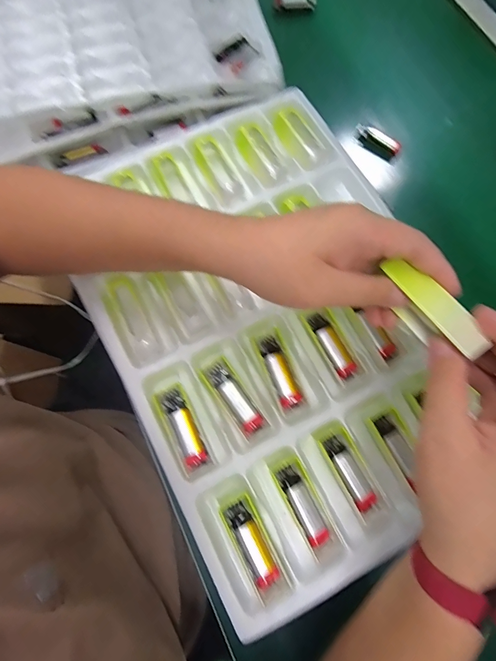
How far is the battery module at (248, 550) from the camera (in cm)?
30.1
